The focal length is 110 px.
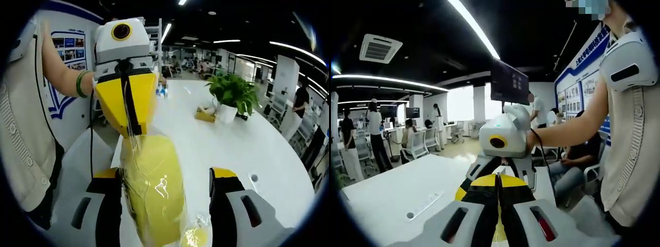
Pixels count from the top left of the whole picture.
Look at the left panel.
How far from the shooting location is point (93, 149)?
35.4 centimetres

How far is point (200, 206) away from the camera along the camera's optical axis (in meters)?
0.259

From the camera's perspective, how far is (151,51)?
6.098 ft

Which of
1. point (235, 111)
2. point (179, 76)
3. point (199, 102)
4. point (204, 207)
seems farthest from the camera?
point (179, 76)

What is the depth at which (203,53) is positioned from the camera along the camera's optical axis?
5109mm

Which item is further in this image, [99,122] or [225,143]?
[99,122]

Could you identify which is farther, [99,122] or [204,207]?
[99,122]

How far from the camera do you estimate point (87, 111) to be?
5.894 ft

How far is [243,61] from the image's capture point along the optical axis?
13.438 feet

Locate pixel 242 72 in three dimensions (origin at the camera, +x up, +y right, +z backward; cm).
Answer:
(271.3, 422.3, -439.1)

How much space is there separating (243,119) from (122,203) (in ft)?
2.965

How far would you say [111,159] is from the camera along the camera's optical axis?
427 millimetres

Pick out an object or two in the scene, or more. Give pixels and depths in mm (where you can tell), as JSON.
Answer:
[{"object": "long white bench", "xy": [241, 149], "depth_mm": 449}, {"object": "transparent bag", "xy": [154, 188]}, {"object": "white pot", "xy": [225, 114], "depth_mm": 606}, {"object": "green wristband", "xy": [81, 84], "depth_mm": 196}]

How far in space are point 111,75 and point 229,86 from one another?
61.3 cm

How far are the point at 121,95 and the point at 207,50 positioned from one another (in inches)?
265.98

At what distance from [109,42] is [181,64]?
6.125 metres

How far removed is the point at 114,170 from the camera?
92 mm

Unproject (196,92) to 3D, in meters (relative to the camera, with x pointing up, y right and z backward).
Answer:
(0.320, 0.346, -1.141)
